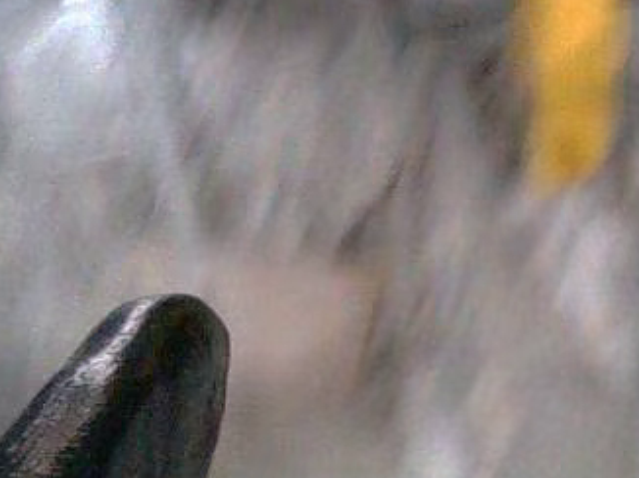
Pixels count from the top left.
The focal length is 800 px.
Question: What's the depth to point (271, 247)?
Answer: ~35.9in

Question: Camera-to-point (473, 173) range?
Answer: ~37.3in

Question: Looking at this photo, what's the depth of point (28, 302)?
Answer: ~35.8in

